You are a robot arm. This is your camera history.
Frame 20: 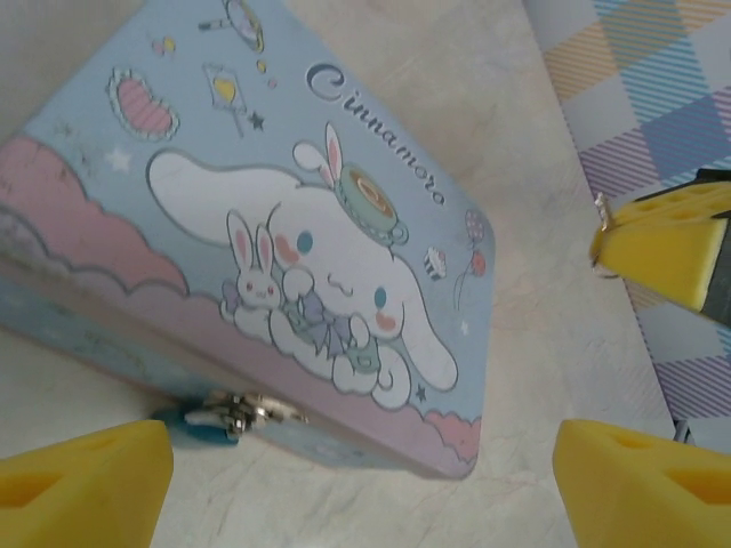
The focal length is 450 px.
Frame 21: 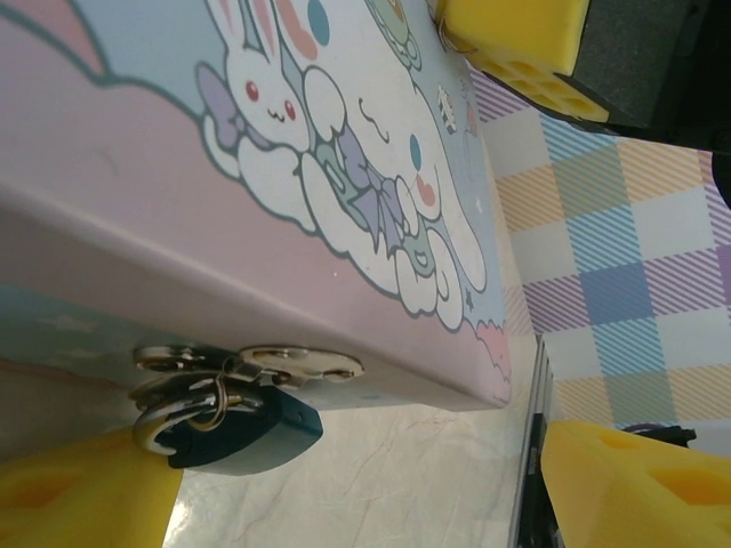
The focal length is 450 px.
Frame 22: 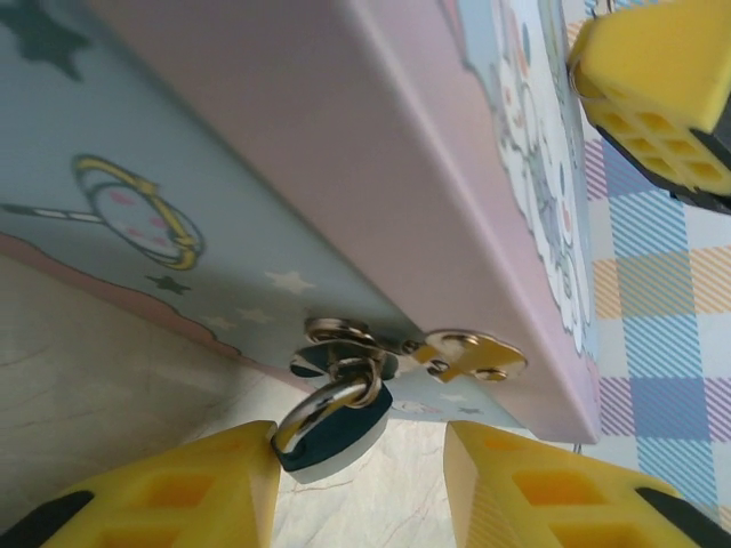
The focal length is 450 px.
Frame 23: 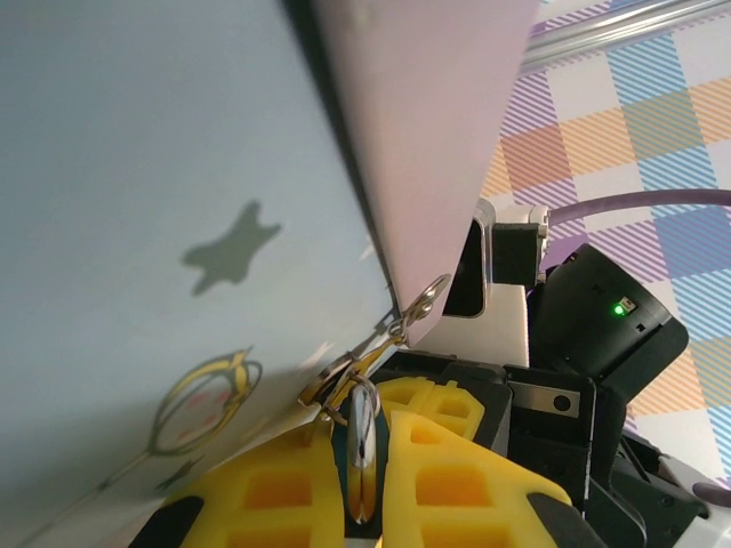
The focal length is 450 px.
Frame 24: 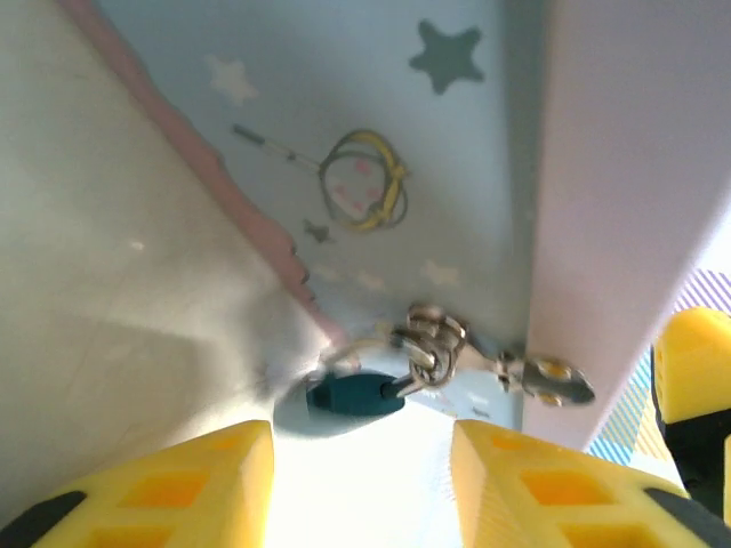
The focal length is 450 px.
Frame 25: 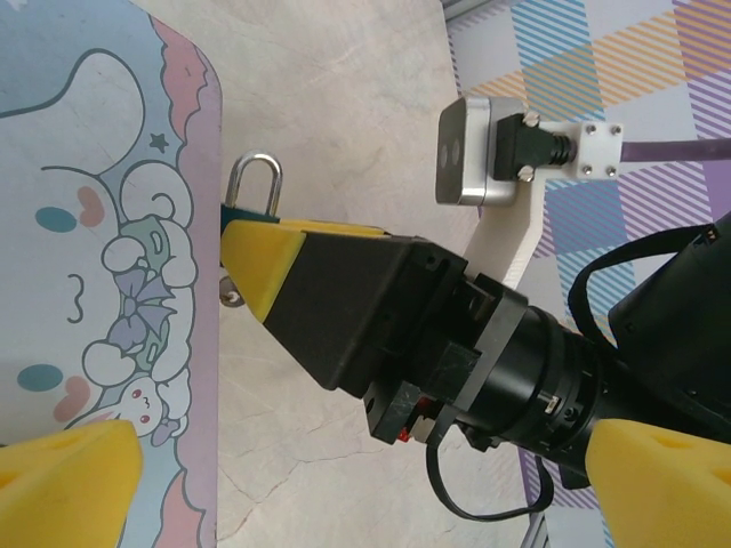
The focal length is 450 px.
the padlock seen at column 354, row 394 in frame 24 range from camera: 10.8 centimetres
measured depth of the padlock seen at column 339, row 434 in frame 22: 8.5 centimetres
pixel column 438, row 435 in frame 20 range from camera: 16.0 centimetres
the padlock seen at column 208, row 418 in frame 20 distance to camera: 15.1 centimetres
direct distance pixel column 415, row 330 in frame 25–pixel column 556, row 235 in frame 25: 51.8 centimetres
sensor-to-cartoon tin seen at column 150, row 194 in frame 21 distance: 3.6 centimetres
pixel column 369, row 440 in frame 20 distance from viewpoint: 14.3 centimetres
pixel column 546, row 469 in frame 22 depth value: 7.0 centimetres
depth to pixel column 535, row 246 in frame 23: 16.4 centimetres
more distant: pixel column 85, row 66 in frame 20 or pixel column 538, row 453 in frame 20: Pixel column 538, row 453 in frame 20
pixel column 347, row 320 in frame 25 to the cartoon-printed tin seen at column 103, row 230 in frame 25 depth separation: 4.8 centimetres
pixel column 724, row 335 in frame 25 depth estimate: 14.1 centimetres
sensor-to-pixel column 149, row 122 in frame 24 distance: 7.1 centimetres
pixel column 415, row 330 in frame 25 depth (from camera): 15.9 centimetres
